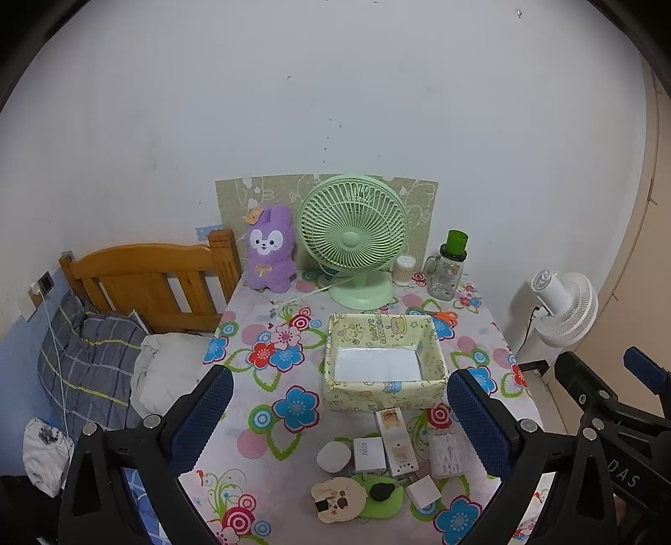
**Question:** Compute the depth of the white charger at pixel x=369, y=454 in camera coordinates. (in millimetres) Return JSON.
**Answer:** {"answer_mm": 337}

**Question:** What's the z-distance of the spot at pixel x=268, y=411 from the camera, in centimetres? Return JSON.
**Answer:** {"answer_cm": 41.7}

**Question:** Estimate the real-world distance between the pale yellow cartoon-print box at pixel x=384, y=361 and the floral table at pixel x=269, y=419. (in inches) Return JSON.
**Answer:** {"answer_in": 9.9}

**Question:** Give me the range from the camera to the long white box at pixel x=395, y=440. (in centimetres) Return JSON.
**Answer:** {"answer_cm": 35.9}

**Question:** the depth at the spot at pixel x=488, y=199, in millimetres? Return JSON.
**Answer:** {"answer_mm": 626}

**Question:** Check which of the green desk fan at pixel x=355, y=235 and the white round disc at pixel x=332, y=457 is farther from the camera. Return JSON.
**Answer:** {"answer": "green desk fan"}

